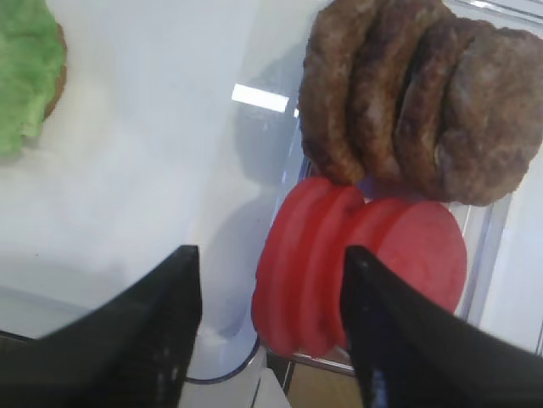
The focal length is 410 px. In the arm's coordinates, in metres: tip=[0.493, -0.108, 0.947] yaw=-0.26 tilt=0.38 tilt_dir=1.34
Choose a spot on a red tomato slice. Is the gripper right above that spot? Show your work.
Red tomato slice: pixel (289, 224)
Spot straight below the gripper: (272, 254)
Error right in the image ≈ 0.006 m
Error up in the image ≈ 0.011 m
Image right, in the arm's axes = (cos(yaw), sin(yaw)) = (cos(-0.26), sin(-0.26)) = (0.966, -0.257)
Image up, in the arm's axes = (-sin(yaw), cos(yaw)) = (0.257, 0.966)
Move = error right × image right + error up × image up = 0.006 × (0.966, -0.257) + 0.011 × (0.257, 0.966) = (0.009, 0.009) m
New position = tip + move = (0.493, -0.108) + (0.009, 0.009) = (0.502, -0.099) m
Distance to move = √(0.009² + 0.009²) = 0.013 m
Lined up (within 0.02 m)? 0.013 < 0.02, so yes
